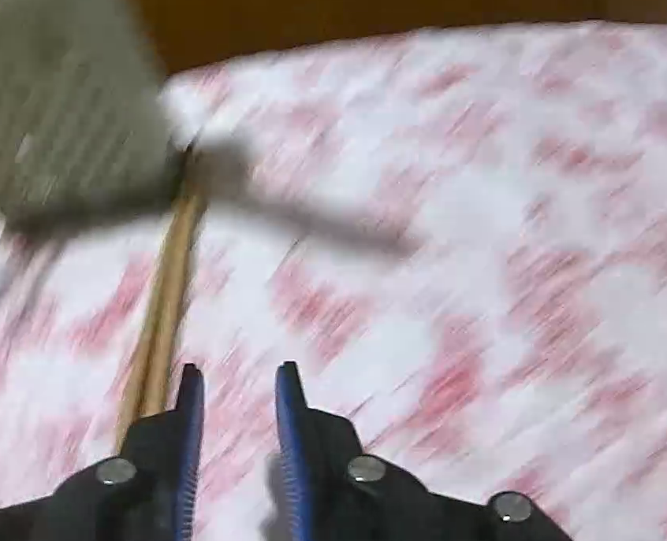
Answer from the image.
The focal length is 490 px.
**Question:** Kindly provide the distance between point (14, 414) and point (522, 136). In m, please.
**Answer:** 0.30

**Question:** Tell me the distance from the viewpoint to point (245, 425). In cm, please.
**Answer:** 17

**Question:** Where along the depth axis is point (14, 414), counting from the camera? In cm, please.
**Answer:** 18

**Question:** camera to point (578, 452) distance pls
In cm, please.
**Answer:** 15

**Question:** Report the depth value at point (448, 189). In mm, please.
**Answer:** 235

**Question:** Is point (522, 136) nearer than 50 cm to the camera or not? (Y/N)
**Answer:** Y

